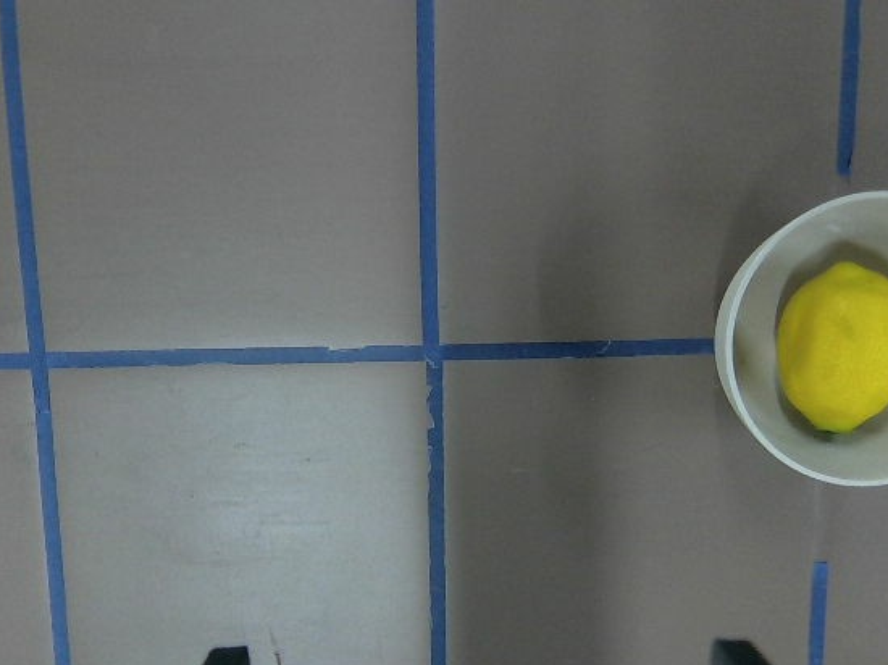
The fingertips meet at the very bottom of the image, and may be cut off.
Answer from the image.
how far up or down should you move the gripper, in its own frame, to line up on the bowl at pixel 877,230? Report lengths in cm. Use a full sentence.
In gripper coordinates, the vertical correction needed to align with the bowl at pixel 877,230 is 11.7 centimetres up.
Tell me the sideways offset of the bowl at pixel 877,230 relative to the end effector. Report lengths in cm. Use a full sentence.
Taken left-right from the claw, the bowl at pixel 877,230 is located 24.1 centimetres right.
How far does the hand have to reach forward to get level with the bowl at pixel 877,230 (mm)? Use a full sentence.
The gripper's remaining advance to be level with the bowl at pixel 877,230 is 271 millimetres.
